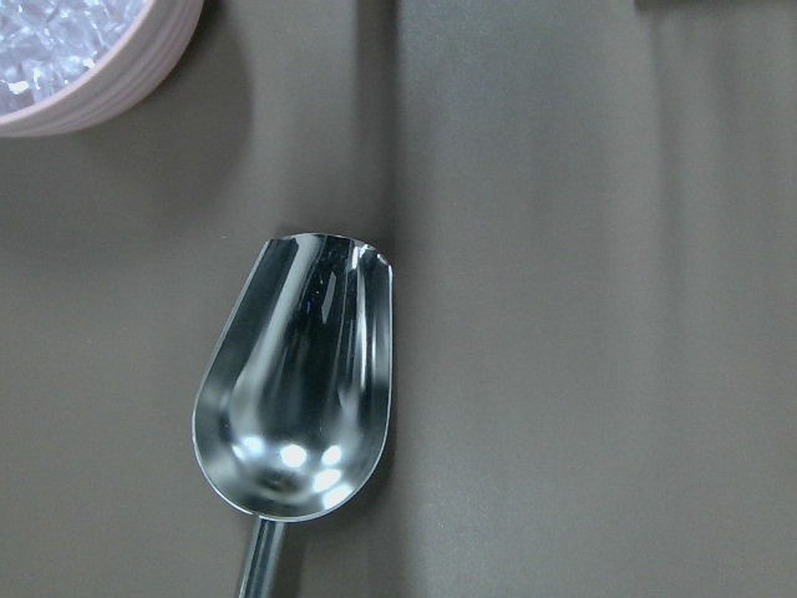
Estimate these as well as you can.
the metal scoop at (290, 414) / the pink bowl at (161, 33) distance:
19.0 cm
